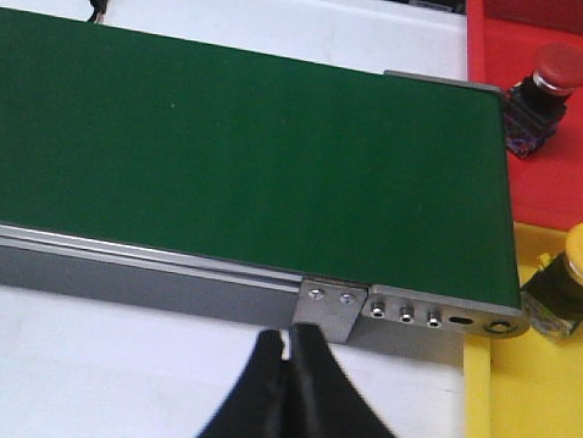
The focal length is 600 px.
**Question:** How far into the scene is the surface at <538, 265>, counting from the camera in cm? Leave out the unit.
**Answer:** 38.7

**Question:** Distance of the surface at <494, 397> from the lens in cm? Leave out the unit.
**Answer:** 34.1

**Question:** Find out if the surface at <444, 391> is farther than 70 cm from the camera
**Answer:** No

